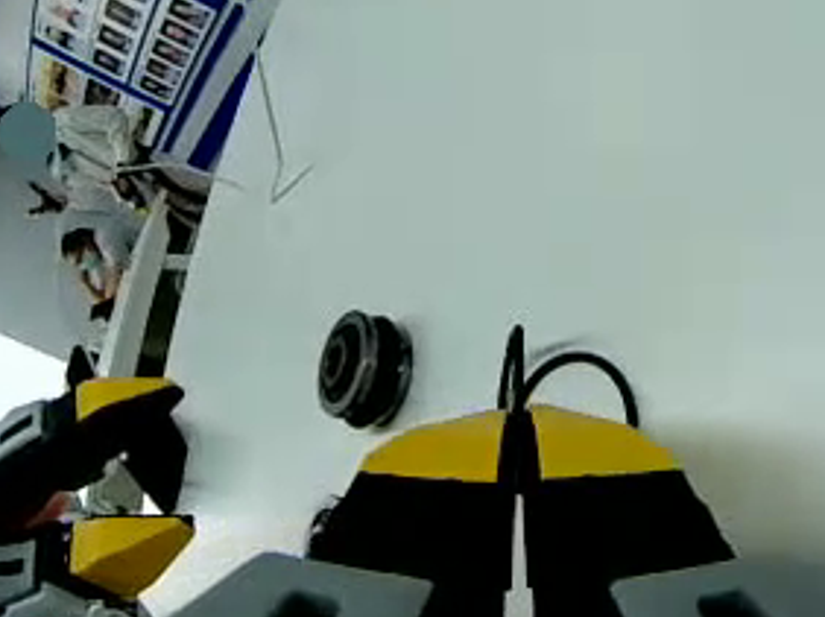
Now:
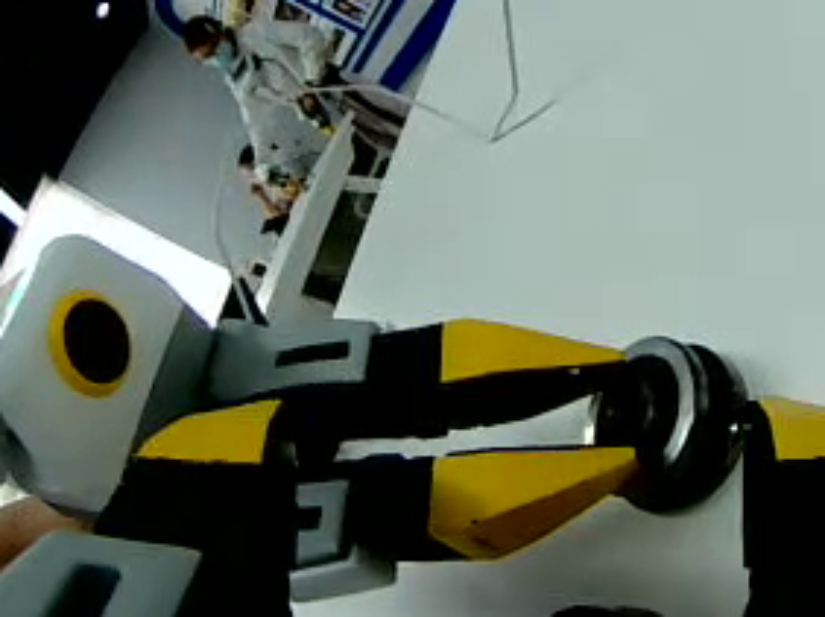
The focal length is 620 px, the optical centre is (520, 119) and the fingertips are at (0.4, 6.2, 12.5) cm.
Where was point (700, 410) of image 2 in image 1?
[367, 362]
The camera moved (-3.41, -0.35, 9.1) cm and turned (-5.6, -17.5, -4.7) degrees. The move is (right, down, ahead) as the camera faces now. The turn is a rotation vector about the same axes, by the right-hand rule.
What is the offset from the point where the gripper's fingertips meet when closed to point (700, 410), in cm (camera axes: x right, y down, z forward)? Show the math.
Match in image 1: (367, 362)
Lens distortion: too large to triangulate
Estimated depth: about 12.1 cm
Right of the camera: about 3.9 cm
Down from the camera: about 6.4 cm
Offset = (right, down, depth) - fingertips = (3.9, 6.4, 12.1) - (0.4, 6.2, 12.5) = (3.5, 0.2, -0.4) cm
Between the fingers? maybe
